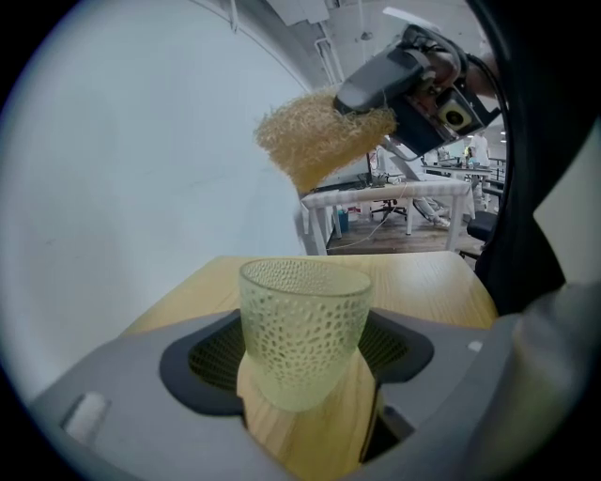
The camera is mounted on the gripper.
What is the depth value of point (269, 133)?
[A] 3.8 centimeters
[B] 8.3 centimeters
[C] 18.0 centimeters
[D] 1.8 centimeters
B
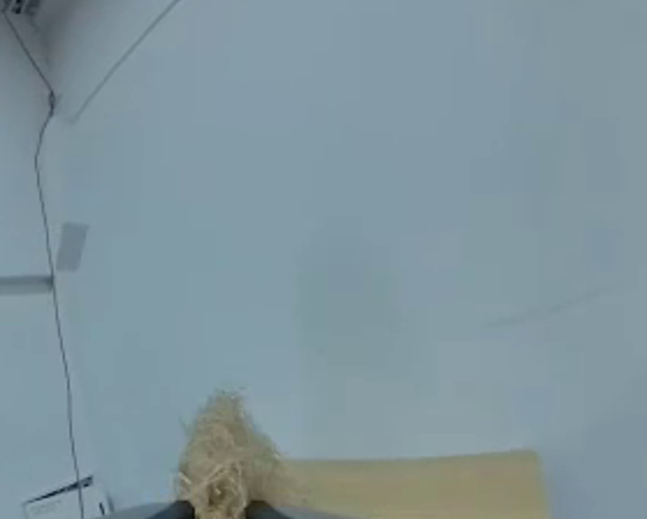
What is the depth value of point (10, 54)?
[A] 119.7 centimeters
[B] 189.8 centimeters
A
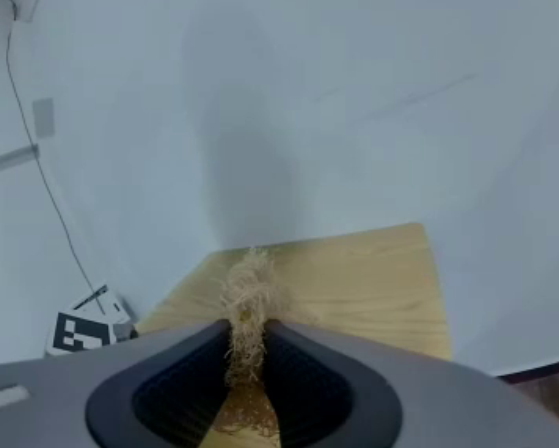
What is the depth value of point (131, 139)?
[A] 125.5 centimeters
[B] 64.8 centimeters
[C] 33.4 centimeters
B
